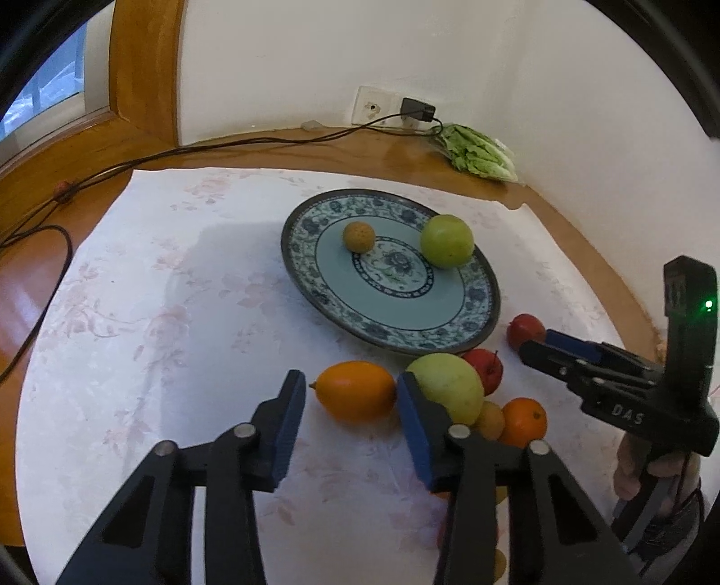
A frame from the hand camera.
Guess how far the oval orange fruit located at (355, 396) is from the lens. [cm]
approximately 11.5 cm
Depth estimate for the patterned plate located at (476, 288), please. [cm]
approximately 21.1 cm
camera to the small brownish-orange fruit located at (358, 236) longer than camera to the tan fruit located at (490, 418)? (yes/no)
yes
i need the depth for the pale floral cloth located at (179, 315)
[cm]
approximately 14.7 cm
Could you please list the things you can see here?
I can see a patterned plate, assorted round fruits, a floral cloth, a leafy green item, black cables, a wall outlet and two grippers.
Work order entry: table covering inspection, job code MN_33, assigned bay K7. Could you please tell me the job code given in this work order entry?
The job code in the entry is MN_33.
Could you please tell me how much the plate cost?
Sorry, the photo can't tell me that.
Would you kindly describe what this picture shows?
A gripper reaches over a cloth-covered table with fruit and a patterned plate, while another handheld gripper is held at the right.
